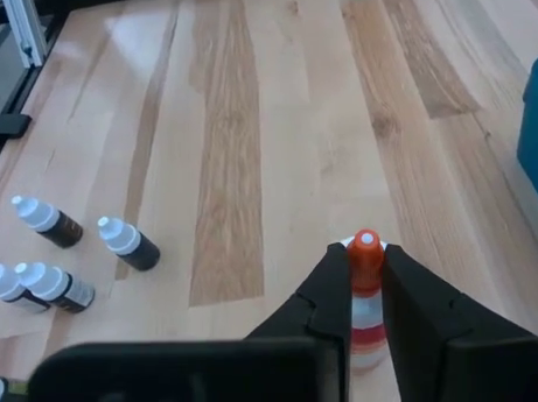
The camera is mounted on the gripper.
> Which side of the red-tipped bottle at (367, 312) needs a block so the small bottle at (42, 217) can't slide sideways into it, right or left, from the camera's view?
left
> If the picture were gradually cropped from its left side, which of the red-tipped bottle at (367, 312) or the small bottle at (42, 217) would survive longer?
the red-tipped bottle
